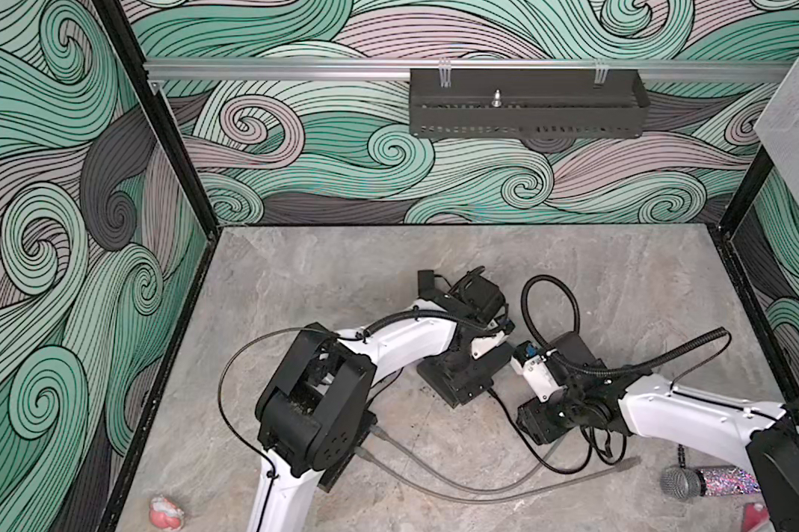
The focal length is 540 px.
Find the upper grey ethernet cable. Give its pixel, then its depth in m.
(427, 465), 0.886 m
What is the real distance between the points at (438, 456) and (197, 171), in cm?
78.8
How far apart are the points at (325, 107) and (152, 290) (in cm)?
48.7
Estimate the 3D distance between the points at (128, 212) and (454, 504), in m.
0.758
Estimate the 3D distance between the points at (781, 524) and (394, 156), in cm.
92.2
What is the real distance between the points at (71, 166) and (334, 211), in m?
0.523
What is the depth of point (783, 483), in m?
0.452
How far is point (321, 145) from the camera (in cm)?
113.8
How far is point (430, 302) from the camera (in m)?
0.722
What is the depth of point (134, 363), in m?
0.985
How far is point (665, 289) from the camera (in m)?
1.141
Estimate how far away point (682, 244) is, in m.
1.228
